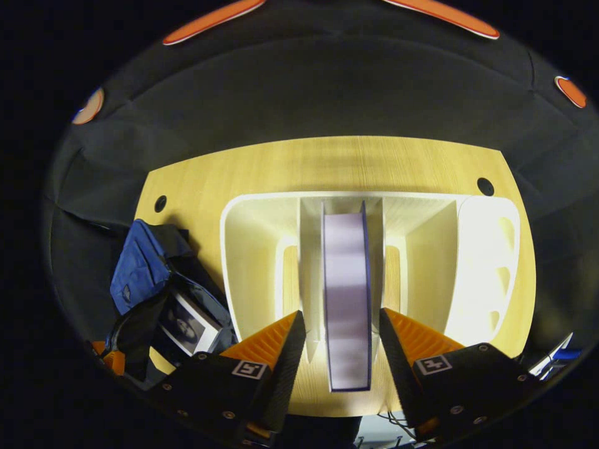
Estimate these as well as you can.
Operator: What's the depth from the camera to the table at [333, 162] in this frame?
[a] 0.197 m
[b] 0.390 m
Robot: b
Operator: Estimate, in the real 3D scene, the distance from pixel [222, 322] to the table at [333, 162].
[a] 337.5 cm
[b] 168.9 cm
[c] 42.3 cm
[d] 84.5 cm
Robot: c
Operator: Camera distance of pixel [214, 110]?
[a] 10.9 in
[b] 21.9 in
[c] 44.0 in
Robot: a
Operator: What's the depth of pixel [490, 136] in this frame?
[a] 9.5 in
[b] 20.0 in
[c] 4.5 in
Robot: a
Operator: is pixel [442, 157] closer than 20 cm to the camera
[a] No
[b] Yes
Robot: a
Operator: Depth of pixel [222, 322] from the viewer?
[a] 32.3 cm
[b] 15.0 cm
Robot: a
